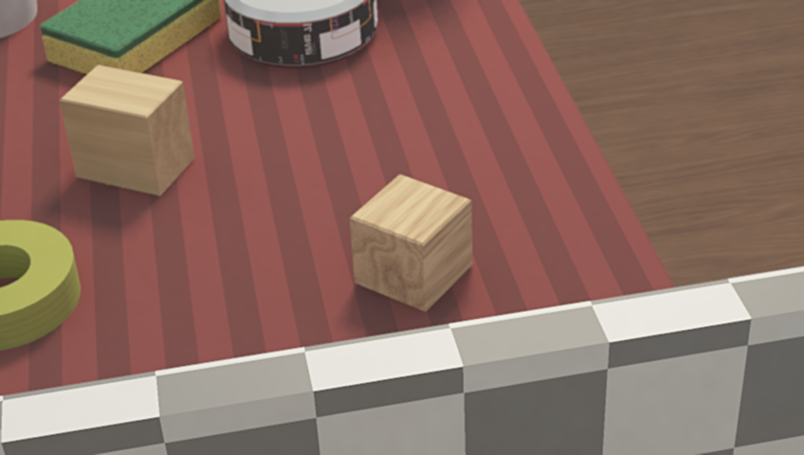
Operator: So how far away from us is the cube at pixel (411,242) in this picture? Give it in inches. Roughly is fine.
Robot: Approx. 24 in
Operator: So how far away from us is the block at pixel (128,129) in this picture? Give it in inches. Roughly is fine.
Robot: Approx. 27 in
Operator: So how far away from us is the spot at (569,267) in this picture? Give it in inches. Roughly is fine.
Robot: Approx. 26 in
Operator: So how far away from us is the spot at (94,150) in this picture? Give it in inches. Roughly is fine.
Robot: Approx. 28 in
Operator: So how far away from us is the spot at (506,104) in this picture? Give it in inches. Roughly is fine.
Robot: Approx. 30 in
